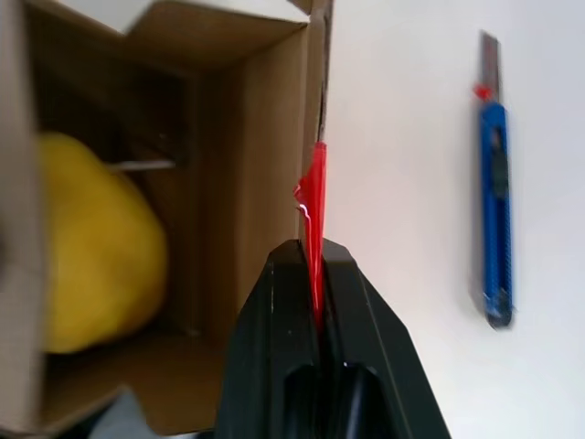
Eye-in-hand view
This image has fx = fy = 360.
Prompt: Depth of the blue cutter near [494, 197] from the viewer?
Response: 184 mm

Prompt: Depth of the spot at pixel [358, 324] from the viewer?
Response: 62 mm

Prompt: Depth of the spot at pixel [466, 85] from the viewer?
Response: 201 mm

Prompt: Depth of the spot at pixel [254, 37] from the viewer?
Response: 115 mm

Prompt: Depth of the spot at pixel [384, 344] from the viewer?
Response: 60 mm

